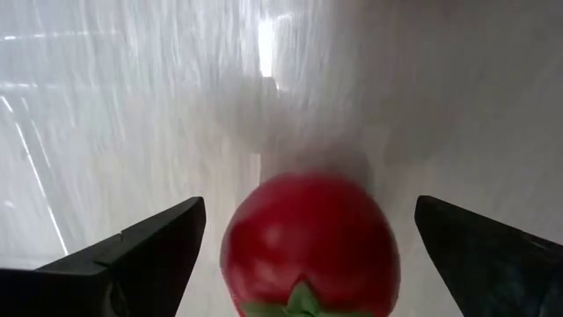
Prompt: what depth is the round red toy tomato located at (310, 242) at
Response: 91 mm

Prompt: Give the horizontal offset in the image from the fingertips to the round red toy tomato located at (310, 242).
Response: Left by 2 mm

